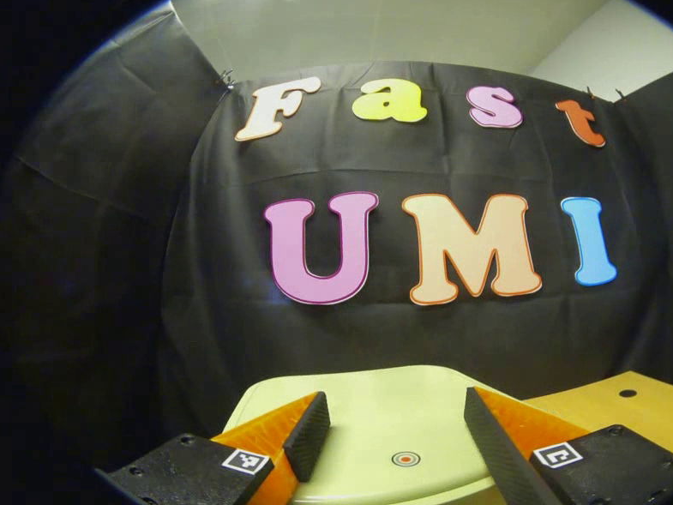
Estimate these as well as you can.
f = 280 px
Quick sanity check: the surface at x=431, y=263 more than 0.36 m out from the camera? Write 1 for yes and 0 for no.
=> 1
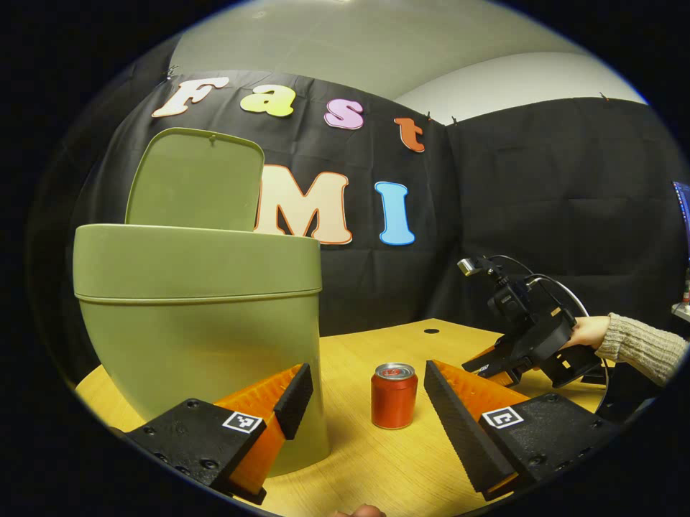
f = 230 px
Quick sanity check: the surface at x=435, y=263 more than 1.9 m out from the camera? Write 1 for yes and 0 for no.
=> 0
